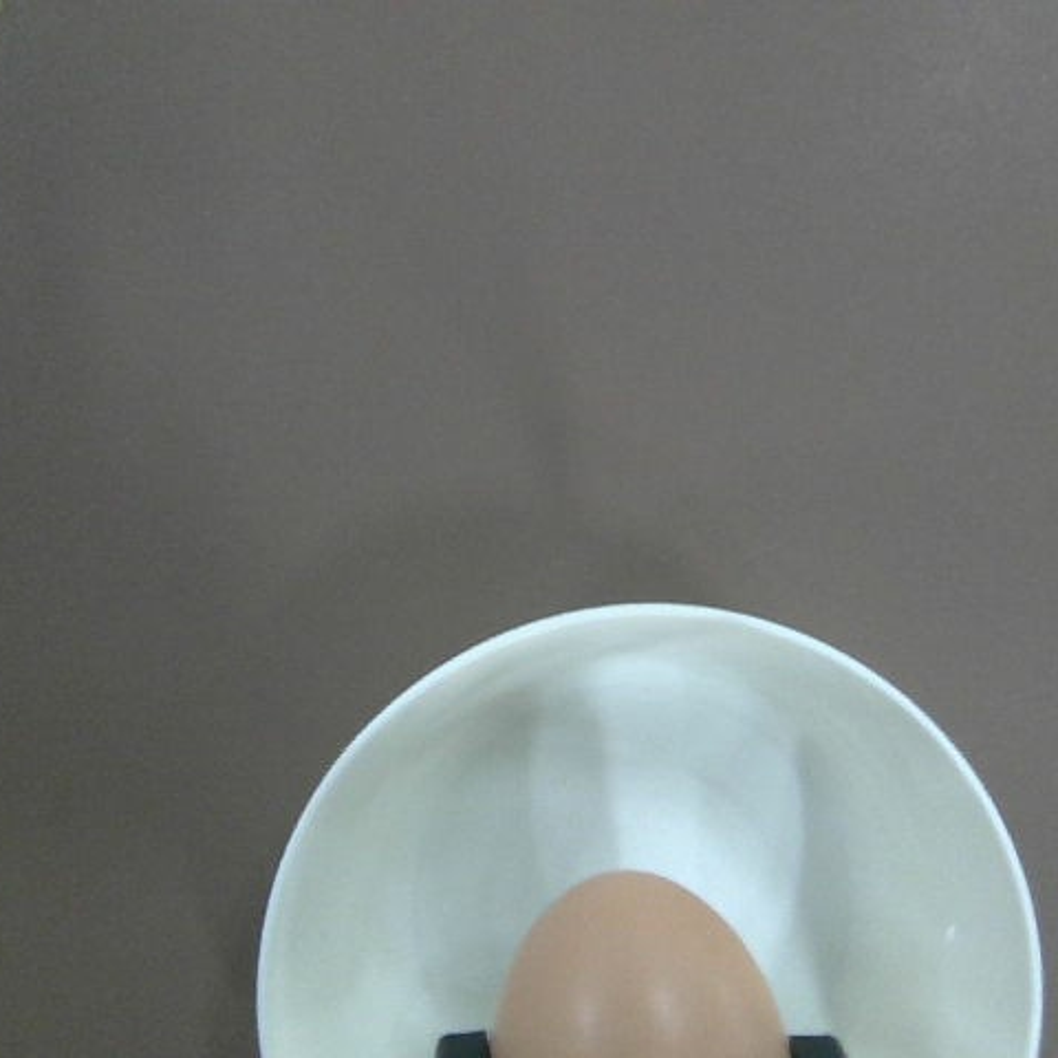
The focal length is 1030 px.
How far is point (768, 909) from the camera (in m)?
0.19
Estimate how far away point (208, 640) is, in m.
0.20
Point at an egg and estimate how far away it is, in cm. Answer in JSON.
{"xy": [627, 970], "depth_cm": 15.3}
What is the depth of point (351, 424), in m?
0.21
